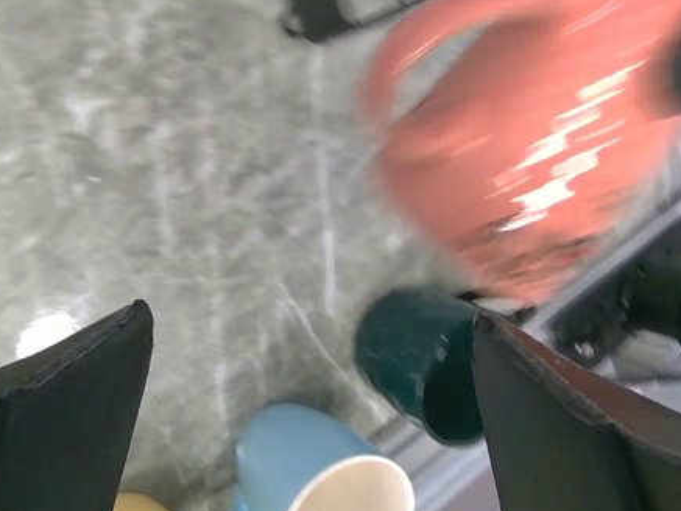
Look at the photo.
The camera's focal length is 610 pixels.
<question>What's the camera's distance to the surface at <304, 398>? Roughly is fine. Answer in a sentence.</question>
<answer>Measured from the camera, the surface at <304, 398> is 42 centimetres away.</answer>
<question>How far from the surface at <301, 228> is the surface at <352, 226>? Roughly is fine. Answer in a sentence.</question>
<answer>The Euclidean distance from the surface at <352, 226> to the surface at <301, 228> measures 4 centimetres.</answer>
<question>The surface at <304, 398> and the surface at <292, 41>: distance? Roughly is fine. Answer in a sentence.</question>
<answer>The Euclidean distance from the surface at <304, 398> to the surface at <292, 41> measures 23 centimetres.</answer>
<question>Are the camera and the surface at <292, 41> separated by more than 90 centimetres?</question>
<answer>No</answer>
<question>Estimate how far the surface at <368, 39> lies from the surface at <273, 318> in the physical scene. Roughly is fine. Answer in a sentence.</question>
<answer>Taking depth into account, the surface at <273, 318> and the surface at <368, 39> are 19 centimetres apart.</answer>
